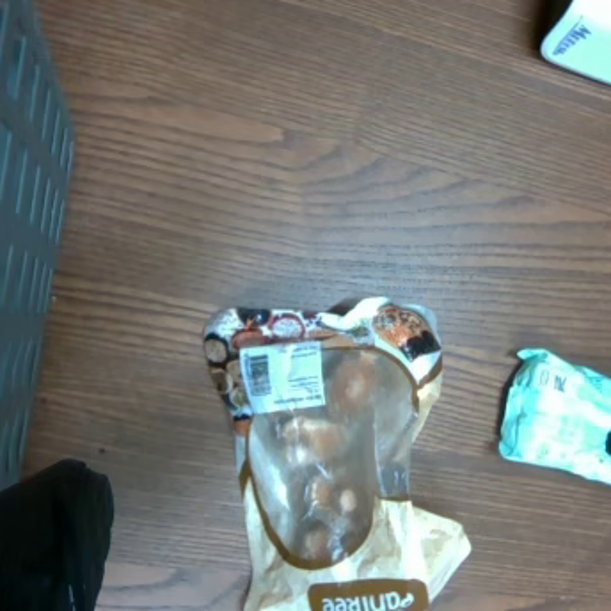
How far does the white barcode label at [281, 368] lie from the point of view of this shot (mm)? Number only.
341
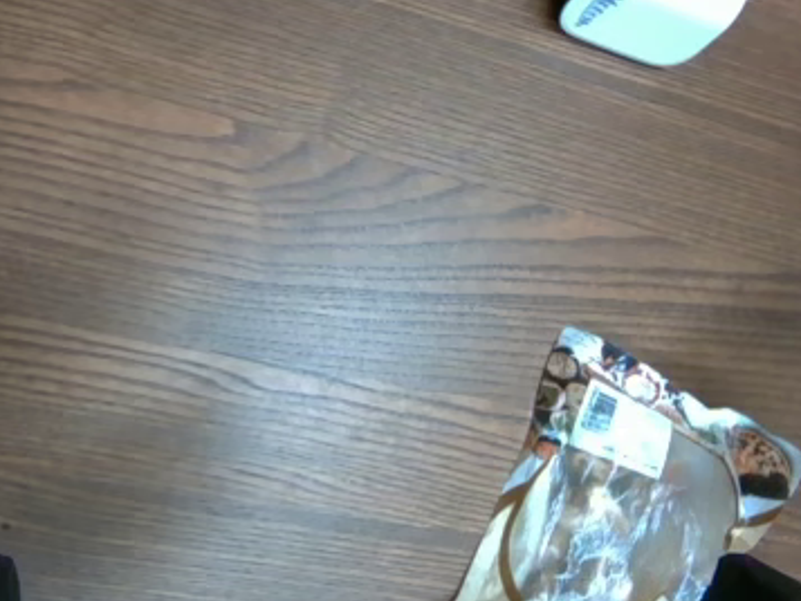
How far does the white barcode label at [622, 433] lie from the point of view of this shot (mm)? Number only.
427
